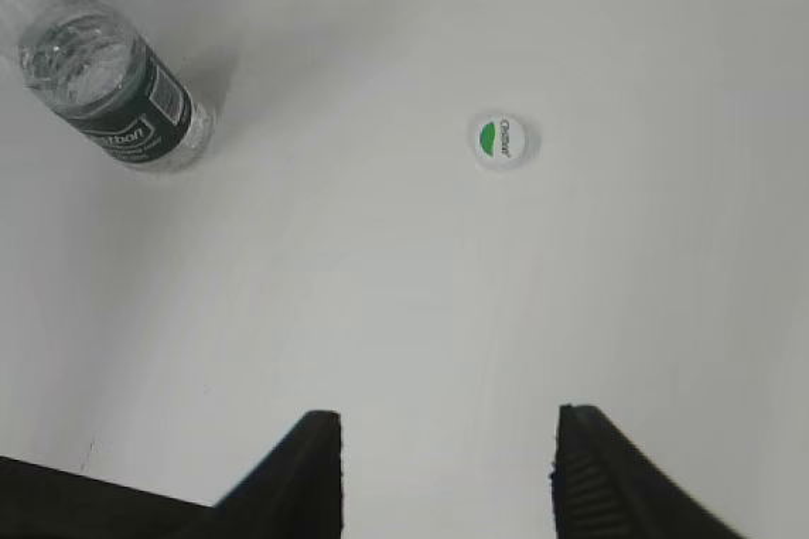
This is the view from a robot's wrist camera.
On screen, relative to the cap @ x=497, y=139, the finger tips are lower.
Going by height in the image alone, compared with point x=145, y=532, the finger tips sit higher.
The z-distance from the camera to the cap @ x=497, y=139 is 16.2 inches.
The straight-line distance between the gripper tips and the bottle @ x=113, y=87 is 11.9 inches.
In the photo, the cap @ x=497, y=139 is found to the right of the gripper.
